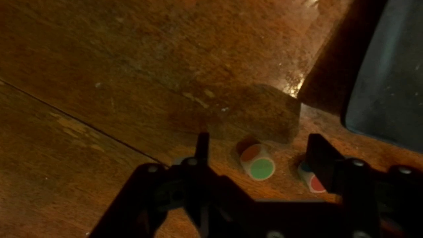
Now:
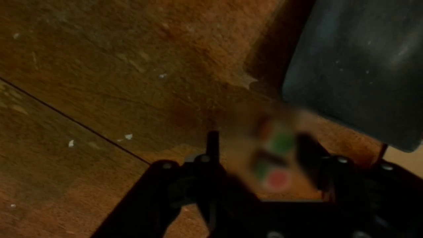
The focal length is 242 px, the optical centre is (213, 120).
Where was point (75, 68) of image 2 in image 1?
[147, 109]
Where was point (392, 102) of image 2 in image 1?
out of view
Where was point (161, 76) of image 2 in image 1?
[223, 109]
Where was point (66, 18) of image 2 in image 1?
[141, 66]
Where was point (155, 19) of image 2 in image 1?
[218, 61]
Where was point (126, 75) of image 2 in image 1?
[192, 111]
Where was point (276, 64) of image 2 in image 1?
[327, 92]
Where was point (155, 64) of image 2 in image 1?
[218, 100]
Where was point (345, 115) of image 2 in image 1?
[400, 137]
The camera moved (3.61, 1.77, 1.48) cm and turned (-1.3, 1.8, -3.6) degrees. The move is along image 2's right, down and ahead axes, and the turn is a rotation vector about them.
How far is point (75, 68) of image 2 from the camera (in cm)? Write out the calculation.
In image 1: (147, 109)
Lens distortion: small
Corrected for the turn = (147, 109) rotated by (1.3, -1.8, 3.6) degrees = (140, 99)
Shift in x = 140 - 75 = 65 px
Pixels from centre = 140 - 213 = -73 px
Depth = (focal length * move right - pixels from centre * move ahead) / shift = (242 * 3.61 - (-73) * 1.48) / 65 = (873.62 - (-108.04)) / 65 = 981.66 / 65 = 15.1 cm
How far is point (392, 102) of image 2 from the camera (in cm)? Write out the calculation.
In image 1: out of view, so can't triangulate
Estimated depth ~ 15.1 cm
